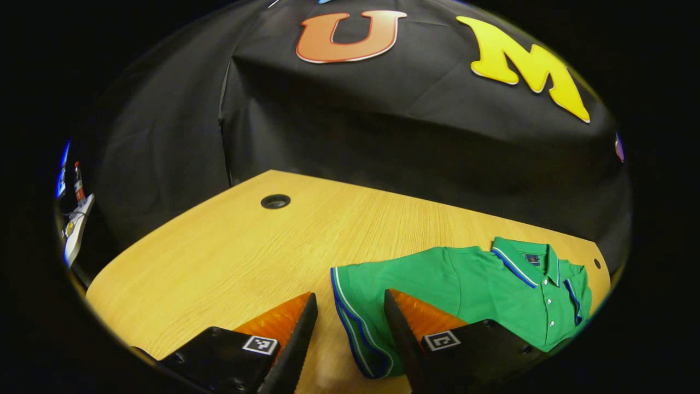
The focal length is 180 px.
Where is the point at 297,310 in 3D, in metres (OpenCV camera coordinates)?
(-0.034, 0.082, 0.088)

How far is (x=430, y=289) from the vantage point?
13.9 cm

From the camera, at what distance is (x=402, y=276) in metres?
0.157

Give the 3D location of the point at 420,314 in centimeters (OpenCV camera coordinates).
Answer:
(4.4, 8.2, 8.0)

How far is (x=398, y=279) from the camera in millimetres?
152

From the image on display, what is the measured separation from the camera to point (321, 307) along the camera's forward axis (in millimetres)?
124

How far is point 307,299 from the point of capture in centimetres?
11.0

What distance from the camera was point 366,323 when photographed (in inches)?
4.16

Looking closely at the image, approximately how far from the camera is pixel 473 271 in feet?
0.501

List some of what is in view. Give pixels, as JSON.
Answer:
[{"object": "tabletop", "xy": [229, 252]}, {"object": "green shirt", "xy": [480, 285]}]

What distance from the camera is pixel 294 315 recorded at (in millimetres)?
82
